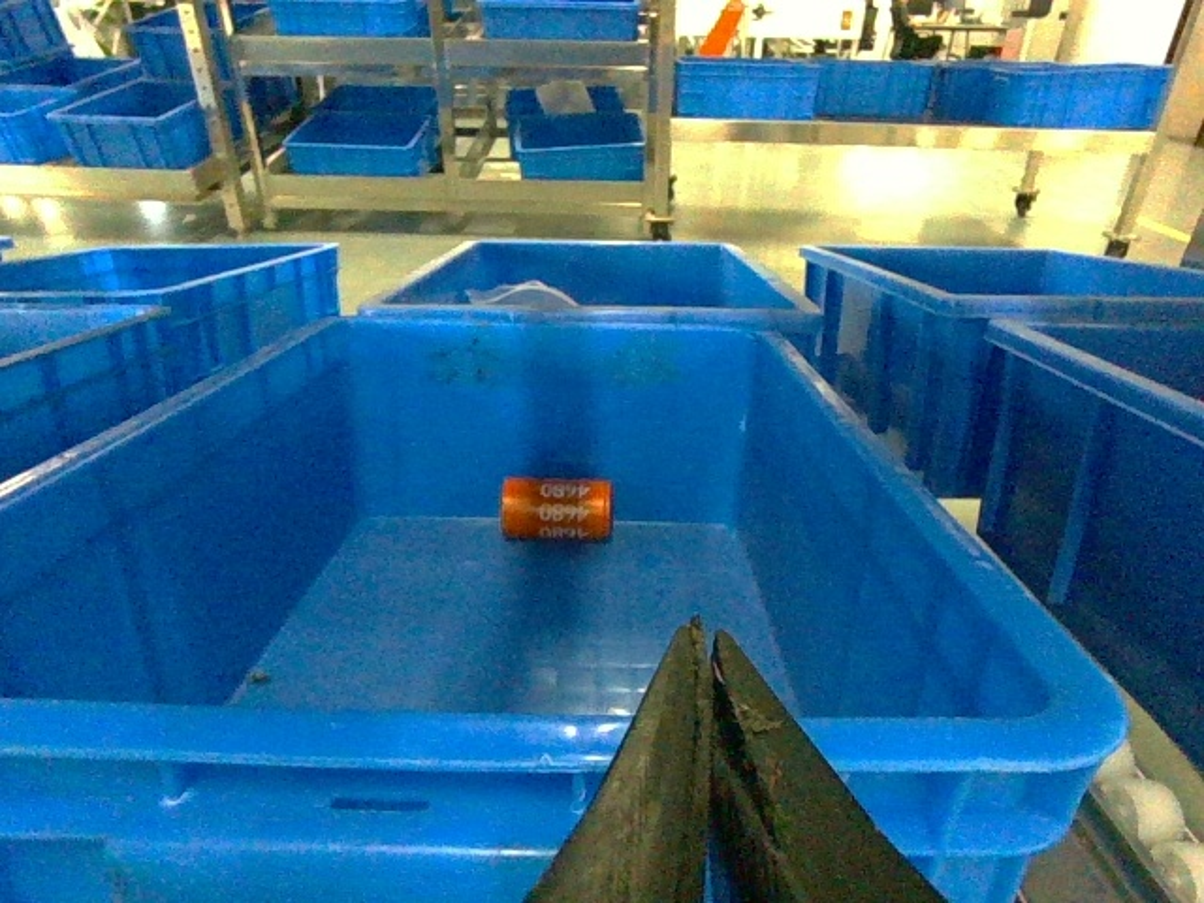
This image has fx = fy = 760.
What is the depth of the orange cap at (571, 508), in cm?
54.8
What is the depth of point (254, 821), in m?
0.16
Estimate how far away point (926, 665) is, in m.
0.24
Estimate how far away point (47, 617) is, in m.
0.26
